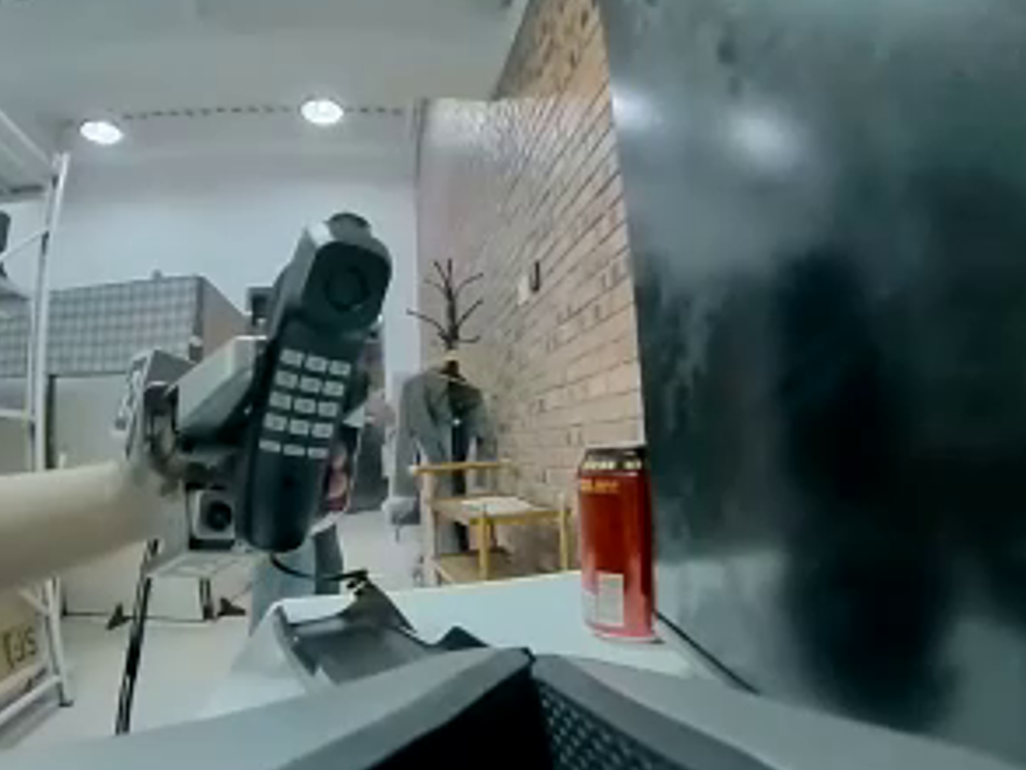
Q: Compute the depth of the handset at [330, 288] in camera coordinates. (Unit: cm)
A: 23.0 centimeters.
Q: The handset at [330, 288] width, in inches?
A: 2.0 inches.
